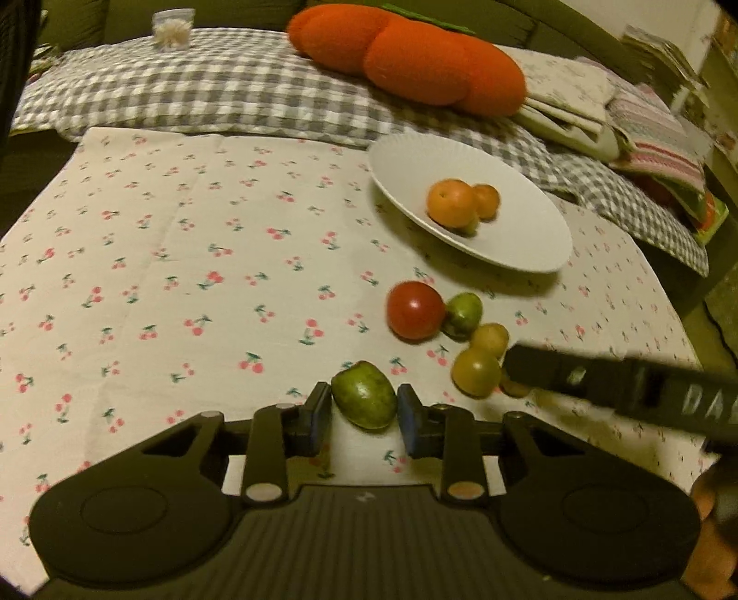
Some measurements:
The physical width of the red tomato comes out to 4 cm.
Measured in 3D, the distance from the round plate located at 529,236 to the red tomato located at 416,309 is 18 cm.
